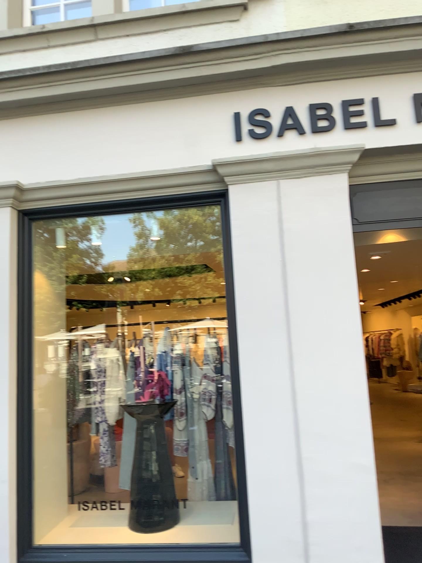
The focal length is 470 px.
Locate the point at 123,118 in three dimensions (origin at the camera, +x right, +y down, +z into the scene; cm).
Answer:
(-57, -103, 300)

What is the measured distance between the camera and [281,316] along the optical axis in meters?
2.69

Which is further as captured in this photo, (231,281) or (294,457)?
(231,281)

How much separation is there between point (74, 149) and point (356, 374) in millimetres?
2202

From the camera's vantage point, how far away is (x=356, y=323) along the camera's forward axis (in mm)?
2668

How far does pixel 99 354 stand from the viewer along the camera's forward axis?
3.90 m

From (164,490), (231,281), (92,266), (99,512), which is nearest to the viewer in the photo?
(231,281)

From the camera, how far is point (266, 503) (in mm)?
2566

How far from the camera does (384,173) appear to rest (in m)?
2.95

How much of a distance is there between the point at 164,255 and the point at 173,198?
3.37 ft

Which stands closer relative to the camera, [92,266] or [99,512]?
[99,512]

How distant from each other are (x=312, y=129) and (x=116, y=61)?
1255mm

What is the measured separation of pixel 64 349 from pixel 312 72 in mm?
2689

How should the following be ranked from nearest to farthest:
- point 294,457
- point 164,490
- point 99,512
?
point 294,457 → point 164,490 → point 99,512

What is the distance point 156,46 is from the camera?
9.66ft

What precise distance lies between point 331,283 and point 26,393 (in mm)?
1979

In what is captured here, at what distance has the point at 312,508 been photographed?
2541 millimetres

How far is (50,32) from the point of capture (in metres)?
3.18

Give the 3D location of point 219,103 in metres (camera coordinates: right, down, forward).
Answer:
(0.05, -1.10, 2.92)

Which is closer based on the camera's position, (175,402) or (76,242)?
(76,242)

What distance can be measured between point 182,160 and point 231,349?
47.2 inches

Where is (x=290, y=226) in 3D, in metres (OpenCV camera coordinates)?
(0.46, -0.32, 2.77)

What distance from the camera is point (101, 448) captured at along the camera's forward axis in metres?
3.73
